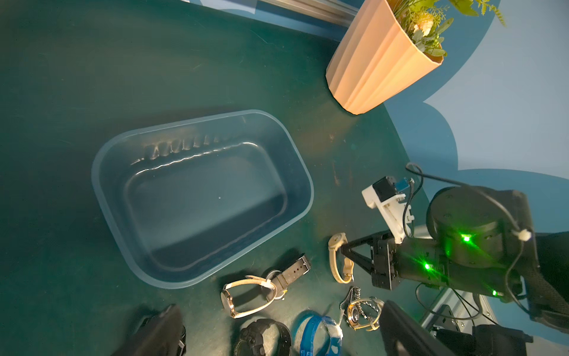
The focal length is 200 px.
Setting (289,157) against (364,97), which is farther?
(364,97)

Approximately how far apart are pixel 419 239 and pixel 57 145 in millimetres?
458

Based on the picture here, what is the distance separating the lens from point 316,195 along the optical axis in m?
0.382

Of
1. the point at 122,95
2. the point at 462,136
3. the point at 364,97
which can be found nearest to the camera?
the point at 122,95

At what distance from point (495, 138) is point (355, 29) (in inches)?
16.37

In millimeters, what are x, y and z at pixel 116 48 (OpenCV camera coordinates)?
(-231, -184, 279)

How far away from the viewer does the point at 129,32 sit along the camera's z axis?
29.4cm

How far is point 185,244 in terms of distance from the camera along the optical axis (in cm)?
25.2

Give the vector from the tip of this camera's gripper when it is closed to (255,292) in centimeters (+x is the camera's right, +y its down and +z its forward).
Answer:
(-3.7, 8.7, 18.5)

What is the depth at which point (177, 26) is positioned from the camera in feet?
1.101

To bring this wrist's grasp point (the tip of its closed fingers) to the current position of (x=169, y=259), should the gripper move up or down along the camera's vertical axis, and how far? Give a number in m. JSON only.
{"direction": "down", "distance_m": 0.030}

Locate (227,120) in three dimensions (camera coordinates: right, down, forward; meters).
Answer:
(-0.073, -0.086, 0.269)

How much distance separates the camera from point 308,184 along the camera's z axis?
304mm

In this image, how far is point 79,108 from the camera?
9.42 inches

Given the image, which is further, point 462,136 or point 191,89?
point 462,136

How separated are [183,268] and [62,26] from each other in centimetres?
32.8

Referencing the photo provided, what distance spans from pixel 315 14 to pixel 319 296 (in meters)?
0.557

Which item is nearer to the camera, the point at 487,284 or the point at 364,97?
the point at 487,284

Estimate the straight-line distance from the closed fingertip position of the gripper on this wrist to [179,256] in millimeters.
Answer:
198

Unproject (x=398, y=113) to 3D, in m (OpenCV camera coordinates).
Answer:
(0.361, -0.216, 0.614)

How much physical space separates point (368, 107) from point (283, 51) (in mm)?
239

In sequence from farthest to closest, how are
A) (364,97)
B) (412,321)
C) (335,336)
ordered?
1. (364,97)
2. (335,336)
3. (412,321)

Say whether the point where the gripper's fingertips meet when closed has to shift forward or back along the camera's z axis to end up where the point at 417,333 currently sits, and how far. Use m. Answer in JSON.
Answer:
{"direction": "back", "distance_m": 0.024}

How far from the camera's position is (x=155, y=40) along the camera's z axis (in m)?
0.309

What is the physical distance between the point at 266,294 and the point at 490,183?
612mm

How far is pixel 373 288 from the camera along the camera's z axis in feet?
1.266

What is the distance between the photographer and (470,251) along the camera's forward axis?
0.202 metres
